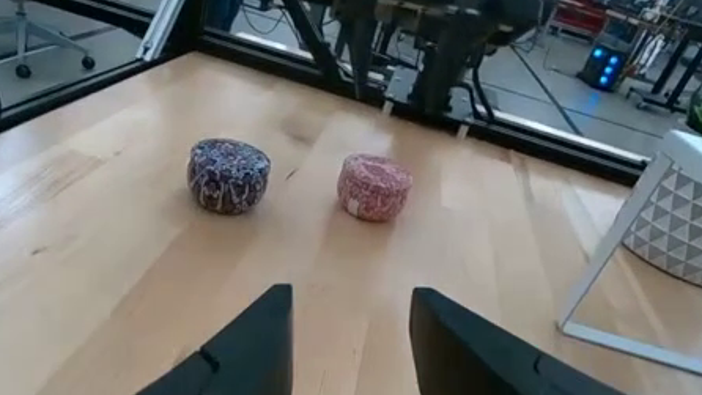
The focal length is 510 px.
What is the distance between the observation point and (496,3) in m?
0.42

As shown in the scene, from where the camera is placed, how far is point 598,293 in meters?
0.44

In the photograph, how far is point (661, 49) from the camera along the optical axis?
4071 mm

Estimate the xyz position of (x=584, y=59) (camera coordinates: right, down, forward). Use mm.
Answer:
(1808, -1074, 4208)

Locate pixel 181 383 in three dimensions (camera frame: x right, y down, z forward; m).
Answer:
(-0.022, 0.024, 0.063)

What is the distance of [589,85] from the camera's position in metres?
4.24

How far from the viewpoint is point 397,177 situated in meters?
0.44

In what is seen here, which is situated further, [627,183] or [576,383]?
[627,183]

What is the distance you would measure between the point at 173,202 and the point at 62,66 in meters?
2.64

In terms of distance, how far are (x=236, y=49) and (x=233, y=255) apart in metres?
0.47

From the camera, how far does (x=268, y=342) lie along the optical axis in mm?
77

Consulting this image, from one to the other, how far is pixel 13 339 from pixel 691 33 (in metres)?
4.77

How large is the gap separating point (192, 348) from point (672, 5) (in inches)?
184.55

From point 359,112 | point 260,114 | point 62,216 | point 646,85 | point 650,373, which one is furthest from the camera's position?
point 646,85

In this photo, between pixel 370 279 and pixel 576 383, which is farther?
pixel 370 279

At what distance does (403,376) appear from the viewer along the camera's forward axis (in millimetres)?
291

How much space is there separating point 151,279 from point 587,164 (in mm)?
618

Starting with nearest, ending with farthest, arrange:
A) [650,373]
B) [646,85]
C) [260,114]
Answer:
[650,373]
[260,114]
[646,85]

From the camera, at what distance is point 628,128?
351.6 centimetres

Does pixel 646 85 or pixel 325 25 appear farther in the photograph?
pixel 646 85

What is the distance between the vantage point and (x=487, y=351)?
7.6 cm

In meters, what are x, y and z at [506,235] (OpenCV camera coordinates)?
(0.142, 0.035, 0.487)

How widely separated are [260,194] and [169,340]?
0.15 m
